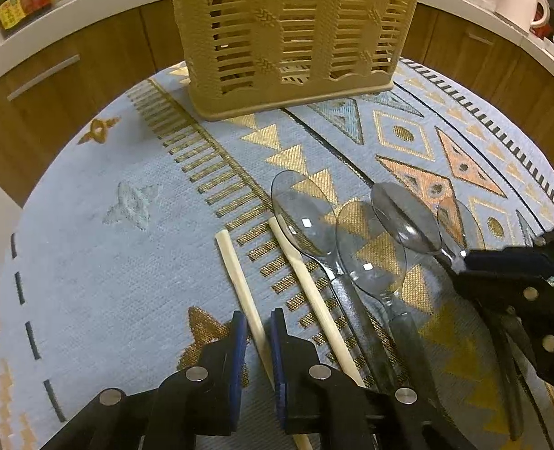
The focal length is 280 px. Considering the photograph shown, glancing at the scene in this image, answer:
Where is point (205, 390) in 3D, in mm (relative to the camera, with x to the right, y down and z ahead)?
(-21, 48, 69)

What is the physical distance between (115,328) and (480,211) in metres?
0.247

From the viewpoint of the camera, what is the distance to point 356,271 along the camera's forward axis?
0.459 ft

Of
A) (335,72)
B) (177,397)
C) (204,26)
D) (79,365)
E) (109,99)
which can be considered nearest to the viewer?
(177,397)

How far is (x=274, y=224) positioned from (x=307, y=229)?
18 mm

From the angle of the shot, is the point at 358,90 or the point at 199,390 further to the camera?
the point at 358,90

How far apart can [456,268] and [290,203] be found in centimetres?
10.8

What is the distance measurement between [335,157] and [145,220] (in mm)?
127

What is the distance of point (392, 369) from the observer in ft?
0.376

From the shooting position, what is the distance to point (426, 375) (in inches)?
4.43

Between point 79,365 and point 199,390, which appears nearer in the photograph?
point 199,390

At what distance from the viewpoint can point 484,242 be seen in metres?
0.153

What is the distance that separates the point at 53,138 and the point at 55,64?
14.9 cm

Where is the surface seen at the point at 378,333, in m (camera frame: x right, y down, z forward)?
(0.051, 0.052, 0.124)

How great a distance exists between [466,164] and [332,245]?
0.149m

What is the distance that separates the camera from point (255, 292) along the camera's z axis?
13.3 cm

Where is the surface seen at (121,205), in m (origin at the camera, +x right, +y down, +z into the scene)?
(-0.098, -0.014, 0.157)

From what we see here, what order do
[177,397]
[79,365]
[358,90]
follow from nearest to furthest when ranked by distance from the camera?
[177,397] < [79,365] < [358,90]

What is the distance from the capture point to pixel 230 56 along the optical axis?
0.156m

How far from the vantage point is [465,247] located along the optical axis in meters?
0.150

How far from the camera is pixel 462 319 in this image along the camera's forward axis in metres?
0.127

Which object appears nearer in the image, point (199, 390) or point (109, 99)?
point (199, 390)

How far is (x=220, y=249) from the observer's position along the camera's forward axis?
0.143 meters
